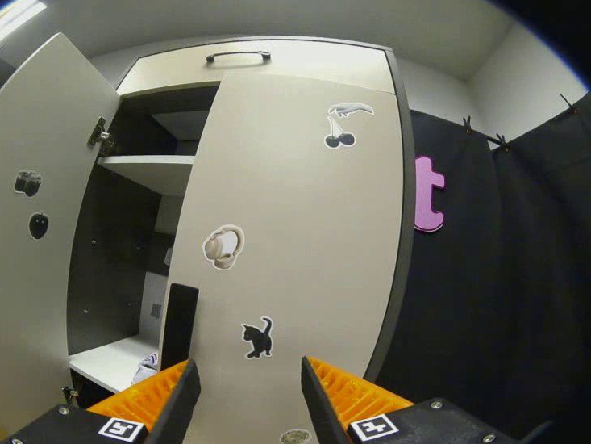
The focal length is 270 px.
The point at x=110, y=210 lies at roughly 42.4 centimeters from the camera.
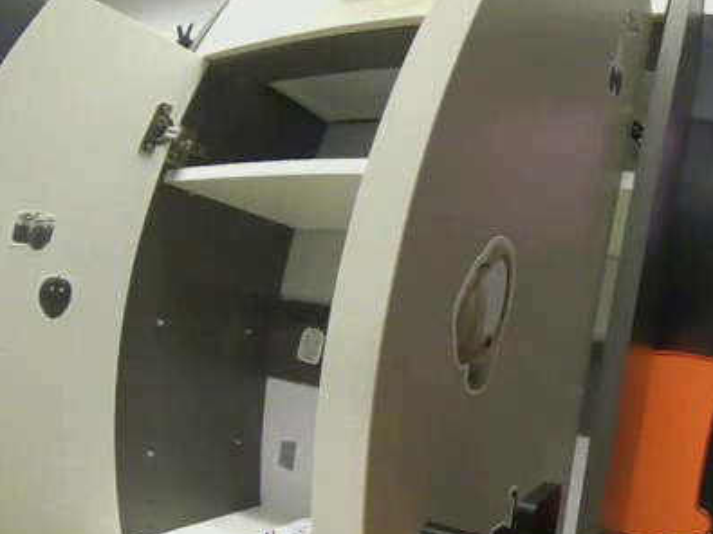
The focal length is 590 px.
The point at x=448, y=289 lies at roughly 14.6 centimeters from the camera.
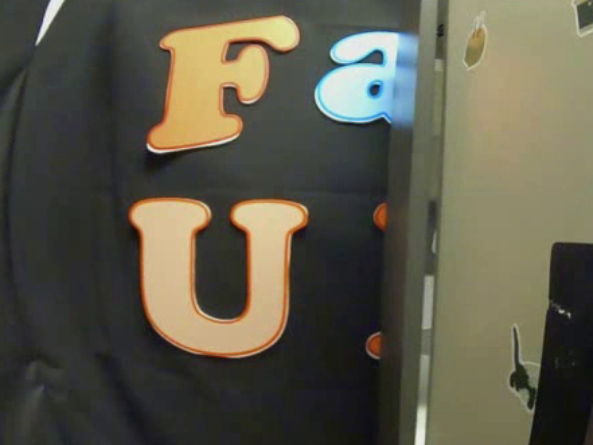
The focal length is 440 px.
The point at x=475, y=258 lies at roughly 27.3 centimeters from the camera.
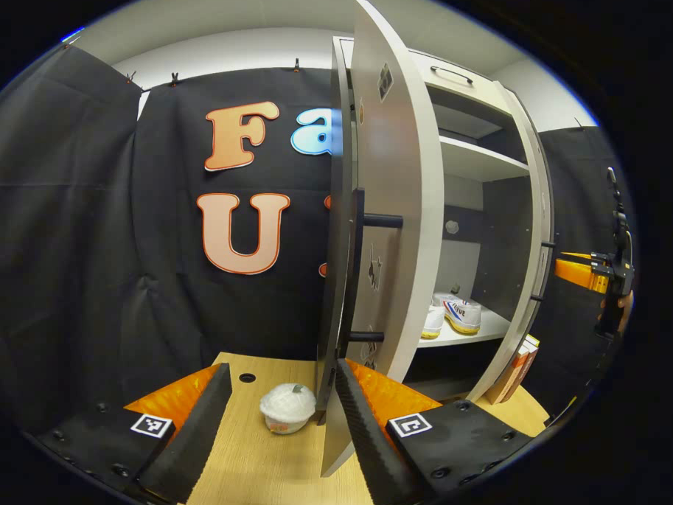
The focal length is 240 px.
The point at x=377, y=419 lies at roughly 7.8 centimeters from the camera.
